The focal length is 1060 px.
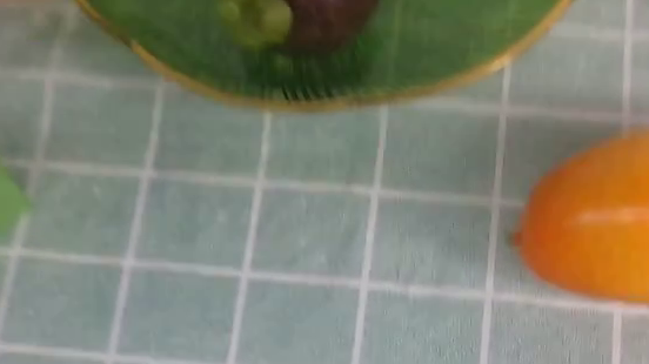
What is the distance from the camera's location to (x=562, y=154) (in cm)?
42.8

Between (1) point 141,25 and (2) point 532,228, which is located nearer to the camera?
(2) point 532,228

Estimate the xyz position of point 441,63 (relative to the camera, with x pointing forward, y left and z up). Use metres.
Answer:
(0.432, -0.047, 0.047)

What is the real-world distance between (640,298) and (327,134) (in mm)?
141

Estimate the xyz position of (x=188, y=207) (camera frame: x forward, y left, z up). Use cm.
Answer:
(43.5, 5.6, -1.0)

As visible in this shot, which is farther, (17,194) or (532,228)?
(17,194)

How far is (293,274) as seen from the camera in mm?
419

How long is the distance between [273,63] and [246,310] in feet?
0.345

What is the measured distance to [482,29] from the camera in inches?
17.46

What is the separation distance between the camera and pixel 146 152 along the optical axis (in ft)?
1.465

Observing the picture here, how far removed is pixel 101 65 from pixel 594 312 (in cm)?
23.0

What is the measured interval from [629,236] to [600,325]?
52 millimetres

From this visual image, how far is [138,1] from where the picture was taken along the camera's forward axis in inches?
18.06

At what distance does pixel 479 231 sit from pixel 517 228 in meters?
0.030

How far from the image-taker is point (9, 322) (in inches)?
16.62

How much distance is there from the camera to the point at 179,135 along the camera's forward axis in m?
0.448

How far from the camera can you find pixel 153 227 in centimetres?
43.3

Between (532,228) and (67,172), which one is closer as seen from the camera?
(532,228)

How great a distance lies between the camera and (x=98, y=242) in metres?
0.432

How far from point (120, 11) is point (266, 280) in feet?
0.417

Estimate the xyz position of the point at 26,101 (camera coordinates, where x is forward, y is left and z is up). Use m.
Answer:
(0.460, 0.128, 0.035)
